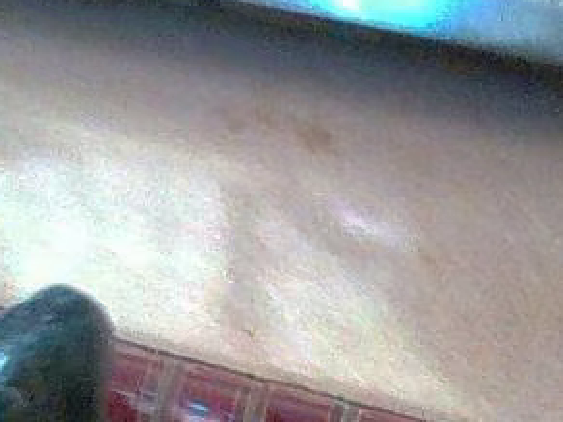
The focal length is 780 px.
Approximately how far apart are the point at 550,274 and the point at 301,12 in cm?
9.3

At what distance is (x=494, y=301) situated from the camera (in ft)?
0.576

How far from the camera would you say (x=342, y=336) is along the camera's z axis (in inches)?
6.65

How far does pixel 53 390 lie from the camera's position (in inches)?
3.09

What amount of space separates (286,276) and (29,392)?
11.1 cm

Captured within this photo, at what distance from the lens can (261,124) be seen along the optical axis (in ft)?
0.718

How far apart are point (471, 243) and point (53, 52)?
5.42 inches

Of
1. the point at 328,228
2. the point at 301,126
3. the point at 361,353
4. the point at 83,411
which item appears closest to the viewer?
the point at 83,411

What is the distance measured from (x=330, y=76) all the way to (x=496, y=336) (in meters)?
0.099

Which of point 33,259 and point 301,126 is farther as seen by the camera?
point 301,126

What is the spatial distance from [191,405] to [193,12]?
0.142 m

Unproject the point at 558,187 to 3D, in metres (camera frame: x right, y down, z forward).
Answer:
(0.071, -0.006, 0.201)

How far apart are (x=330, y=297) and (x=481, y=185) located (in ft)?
0.178

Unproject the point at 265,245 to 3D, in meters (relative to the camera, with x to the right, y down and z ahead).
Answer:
(-0.004, 0.008, 0.188)

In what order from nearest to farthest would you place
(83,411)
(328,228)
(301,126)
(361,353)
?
(83,411) → (361,353) → (328,228) → (301,126)

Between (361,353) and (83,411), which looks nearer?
(83,411)

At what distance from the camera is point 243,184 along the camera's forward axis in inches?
7.98

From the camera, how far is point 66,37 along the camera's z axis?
0.248 metres

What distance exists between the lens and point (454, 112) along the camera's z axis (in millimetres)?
223

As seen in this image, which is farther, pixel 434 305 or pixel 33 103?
pixel 33 103

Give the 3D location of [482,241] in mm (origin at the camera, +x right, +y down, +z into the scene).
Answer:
(49, 8, 188)

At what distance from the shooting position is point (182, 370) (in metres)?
0.163

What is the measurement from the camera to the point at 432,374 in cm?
16.2
